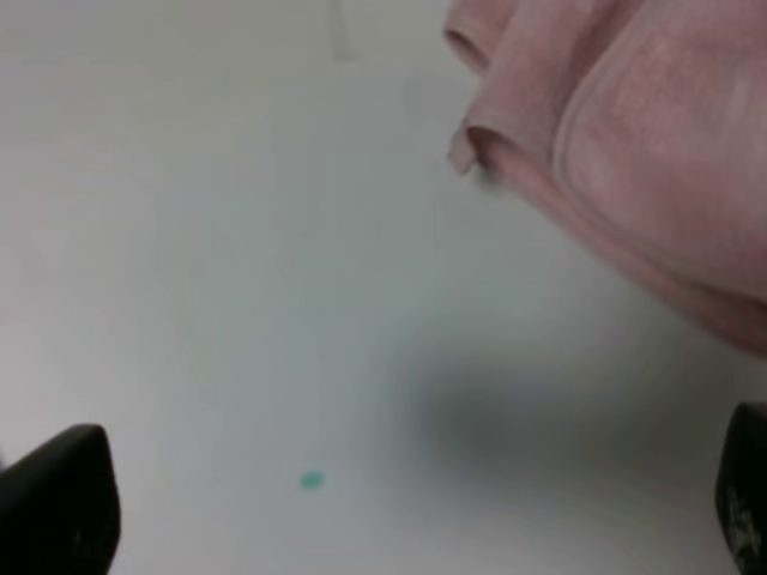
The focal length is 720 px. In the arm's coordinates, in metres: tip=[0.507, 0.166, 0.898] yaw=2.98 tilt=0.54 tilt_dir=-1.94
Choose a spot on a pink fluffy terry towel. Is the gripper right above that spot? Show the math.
Pink fluffy terry towel: at (618, 110)
Where the gripper would land: (344, 420)
Error right in the picture ≈ 0.095 m
Error up in the picture ≈ 0.112 m
Picture right, in the arm's axes = (cos(yaw), sin(yaw)) = (cos(2.98), sin(2.98)) = (-0.987, 0.161)
Picture up, in the arm's axes = (-sin(yaw), cos(yaw)) = (-0.161, -0.987)
Move = error right × picture right + error up × picture up = 0.095 × (-0.987, 0.161) + 0.112 × (-0.161, -0.987) = (-0.112, -0.095) m
Target = tip + move = (0.507, 0.166) + (-0.112, -0.095) = (0.395, 0.071) m
Distance to move = √((-0.112)² + (-0.095)²) = 0.147 m
Lined up (within 0.02 m)? 0.147 ≥ 0.02, so no
